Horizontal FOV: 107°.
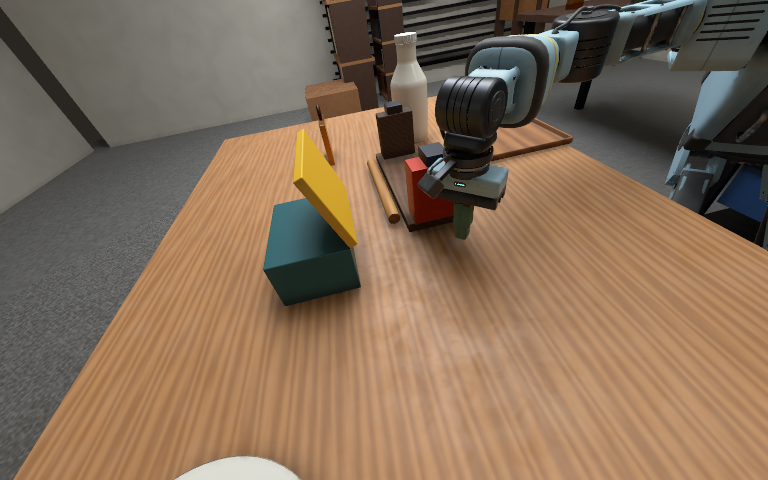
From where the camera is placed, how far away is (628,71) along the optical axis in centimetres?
353.2

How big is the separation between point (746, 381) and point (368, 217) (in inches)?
22.52

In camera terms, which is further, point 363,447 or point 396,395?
point 396,395

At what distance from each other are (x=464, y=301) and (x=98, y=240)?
2900mm

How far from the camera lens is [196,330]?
45.9 centimetres

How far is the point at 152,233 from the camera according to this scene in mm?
2153

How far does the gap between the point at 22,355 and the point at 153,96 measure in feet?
11.99

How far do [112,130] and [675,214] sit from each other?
567.8 cm

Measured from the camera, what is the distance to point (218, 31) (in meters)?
3.52

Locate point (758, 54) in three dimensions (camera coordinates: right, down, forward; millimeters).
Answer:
(722, -357, 548)

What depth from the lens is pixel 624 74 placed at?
346.6 centimetres

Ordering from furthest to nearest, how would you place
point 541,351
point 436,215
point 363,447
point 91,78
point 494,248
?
point 91,78
point 436,215
point 494,248
point 541,351
point 363,447

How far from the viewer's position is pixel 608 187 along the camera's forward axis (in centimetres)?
59.6

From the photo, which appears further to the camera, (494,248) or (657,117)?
(657,117)

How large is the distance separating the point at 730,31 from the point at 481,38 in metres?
4.55

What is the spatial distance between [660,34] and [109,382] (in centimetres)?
107.1

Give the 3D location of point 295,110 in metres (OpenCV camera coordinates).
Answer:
(-1.317, -1.927, 4.233)

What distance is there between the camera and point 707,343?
342 mm

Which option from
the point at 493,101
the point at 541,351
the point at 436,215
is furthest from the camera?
the point at 436,215

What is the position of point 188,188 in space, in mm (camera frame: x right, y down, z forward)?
(-1836, -484, 2672)

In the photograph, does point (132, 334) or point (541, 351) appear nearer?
point (541, 351)

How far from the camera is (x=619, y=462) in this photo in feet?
0.90

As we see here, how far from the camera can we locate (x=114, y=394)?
394 millimetres
